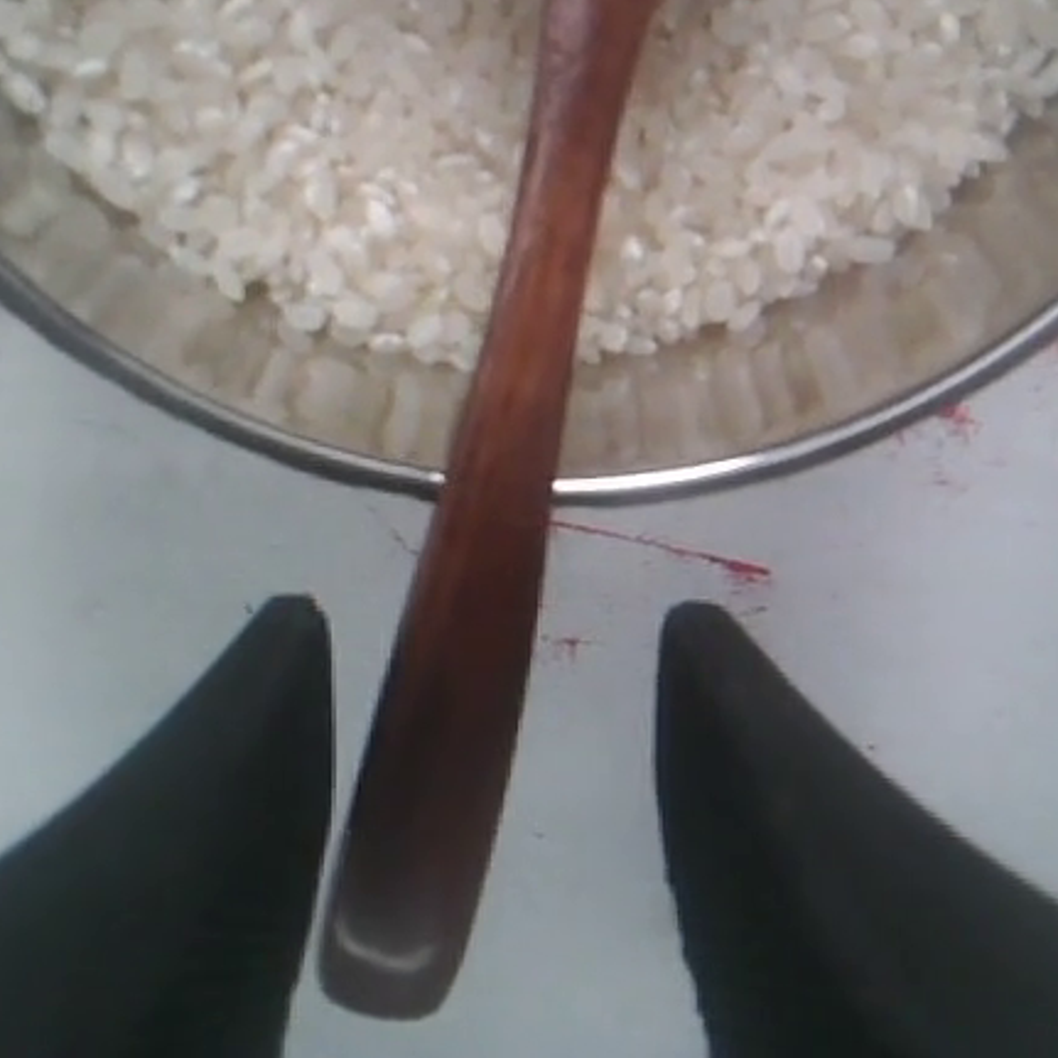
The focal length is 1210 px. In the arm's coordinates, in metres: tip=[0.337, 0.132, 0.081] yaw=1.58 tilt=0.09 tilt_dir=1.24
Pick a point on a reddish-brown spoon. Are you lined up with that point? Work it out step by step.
Reddish-brown spoon: at (440, 747)
Going straight down, the gripper lands at: (490, 741)
Error right in the picture ≈ -0.005 m
Error up in the picture ≈ 0.005 m
Picture right, in the arm's axes = (cos(yaw), sin(yaw)) = (cos(1.58), sin(1.58)) = (-0.009, 1.000)
Picture up, in the arm's axes = (-sin(yaw), cos(yaw)) = (-1.000, -0.009)
Move = error right × picture right + error up × picture up = -0.005 × (-0.009, 1.000) + 0.005 × (-1.000, -0.009) = (-0.005, -0.005) m
Goal = tip + move = (0.337, 0.132) + (-0.005, -0.005) = (0.332, 0.127) m
Distance to move = √((-0.005)² + (-0.005)²) = 0.007 m
Lined up (within 0.02 m)? 0.007 < 0.02, so yes
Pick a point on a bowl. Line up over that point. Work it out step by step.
Bowl: at (185, 335)
Going straight down, the gripper lands at: (490, 741)
Error right in the picture ≈ -0.031 m
Error up in the picture ≈ 0.033 m
Picture right, in the arm's axes = (cos(yaw), sin(yaw)) = (cos(1.58), sin(1.58)) = (-0.009, 1.000)
Picture up, in the arm's axes = (-sin(yaw), cos(yaw)) = (-1.000, -0.009)
Move = error right × picture right + error up × picture up = -0.031 × (-0.009, 1.000) + 0.033 × (-1.000, -0.009) = (-0.033, -0.031) m
Goal = tip + move = (0.337, 0.132) + (-0.033, -0.031) = (0.304, 0.101) m
Distance to move = √((-0.033)² + (-0.031)²) = 0.045 m
Lined up already (within 0.02 m)? 0.045 ≥ 0.02, so no
